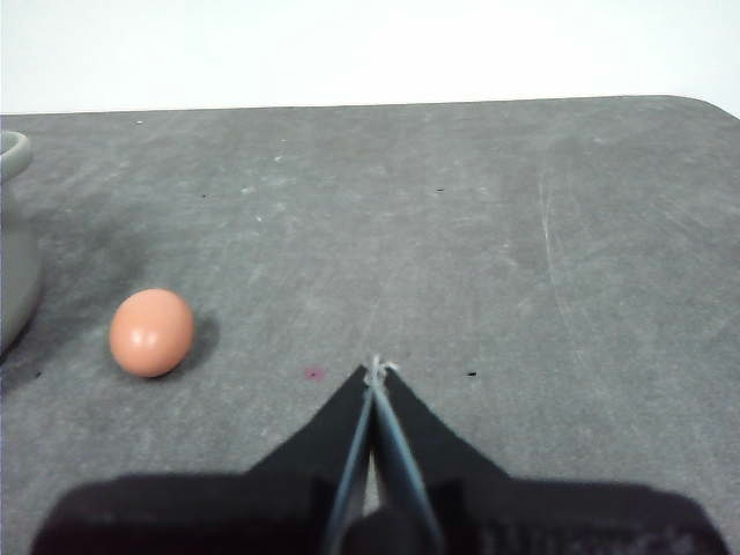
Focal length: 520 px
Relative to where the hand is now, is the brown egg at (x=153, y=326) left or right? The brown egg at (x=153, y=326) is positioned to the gripper's left.
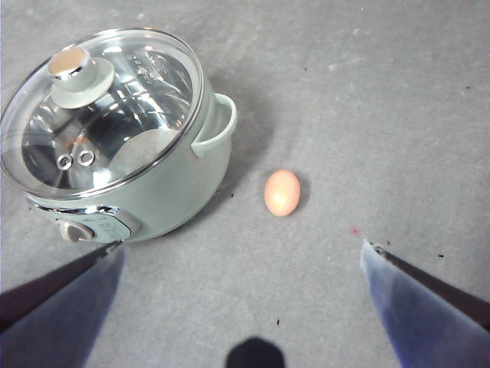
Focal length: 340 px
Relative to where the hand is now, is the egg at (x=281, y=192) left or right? The egg at (x=281, y=192) is positioned to the gripper's right.
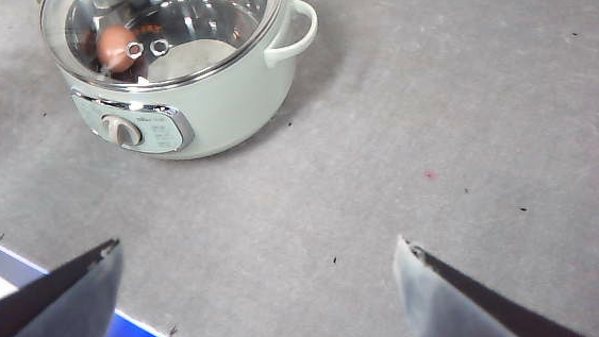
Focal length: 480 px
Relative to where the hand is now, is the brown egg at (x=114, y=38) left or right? The brown egg at (x=114, y=38) is positioned to the gripper's left.
